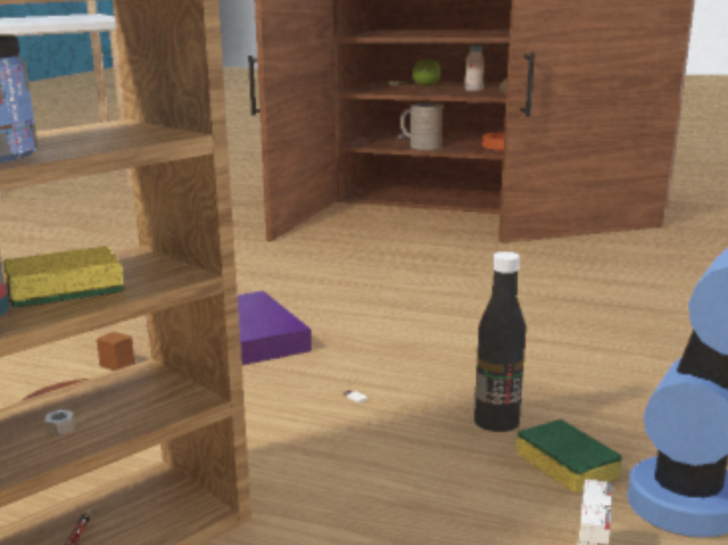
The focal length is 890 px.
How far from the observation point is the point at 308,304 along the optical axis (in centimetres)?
162.3

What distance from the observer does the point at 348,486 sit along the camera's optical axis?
3.383ft

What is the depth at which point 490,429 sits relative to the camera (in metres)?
1.160

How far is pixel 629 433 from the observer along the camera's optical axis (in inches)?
45.54

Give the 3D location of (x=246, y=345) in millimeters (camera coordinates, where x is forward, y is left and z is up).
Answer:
(1356, 181, -114)

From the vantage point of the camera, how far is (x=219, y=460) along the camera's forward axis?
0.954 metres

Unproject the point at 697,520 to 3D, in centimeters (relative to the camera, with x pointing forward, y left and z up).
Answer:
(92.9, -34.7, -25.9)

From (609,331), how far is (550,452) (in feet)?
1.612

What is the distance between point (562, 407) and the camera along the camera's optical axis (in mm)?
1227

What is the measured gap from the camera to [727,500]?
944 millimetres

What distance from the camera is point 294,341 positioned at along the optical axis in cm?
139.3

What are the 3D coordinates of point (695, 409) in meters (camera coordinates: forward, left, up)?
(0.905, -0.332, -0.139)

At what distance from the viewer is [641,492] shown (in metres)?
0.963
